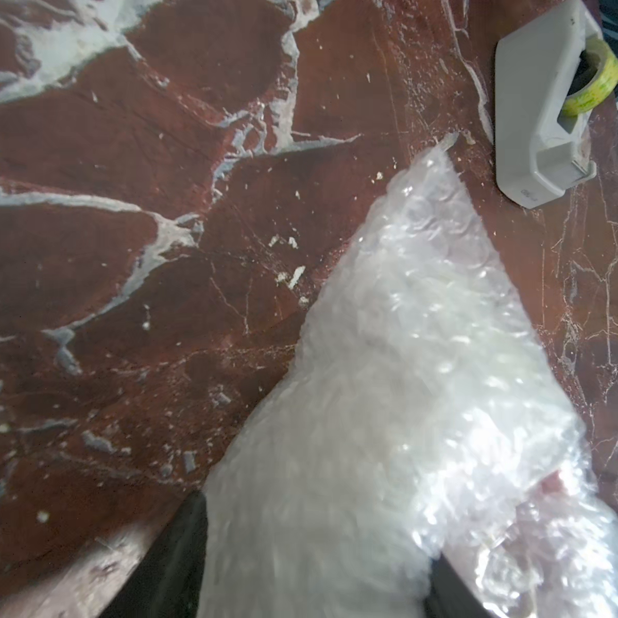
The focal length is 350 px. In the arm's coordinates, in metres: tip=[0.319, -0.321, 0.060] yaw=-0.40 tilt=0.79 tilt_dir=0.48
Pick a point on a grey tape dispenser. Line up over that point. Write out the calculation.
Grey tape dispenser: at (546, 106)
Going straight down, the gripper lands at: (225, 459)
Offset right in the image ≈ 0.206 m
Offset up in the image ≈ 0.188 m
Image right, in the arm's axes = (cos(yaw), sin(yaw)) = (cos(-0.40), sin(-0.40)) = (0.921, -0.389)
Image up, in the arm's axes = (-sin(yaw), cos(yaw)) = (0.389, 0.921)
Move = offset right × image right + offset up × image up = 0.206 × (0.921, -0.389) + 0.188 × (0.389, 0.921) = (0.263, 0.093) m
Target = tip + move = (0.319, -0.321) + (0.263, 0.093) = (0.582, -0.228) m
Length of the move = √(0.263² + 0.093²) = 0.279 m
Already lined up (within 0.02 m)? 0.279 ≥ 0.02, so no
